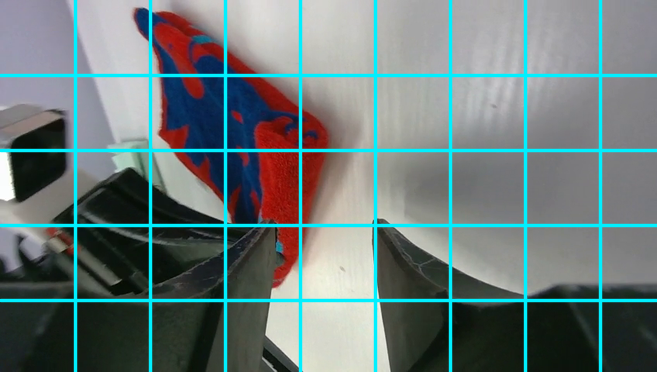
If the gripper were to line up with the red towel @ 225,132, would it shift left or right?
Left
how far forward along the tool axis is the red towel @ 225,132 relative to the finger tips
4.0 in
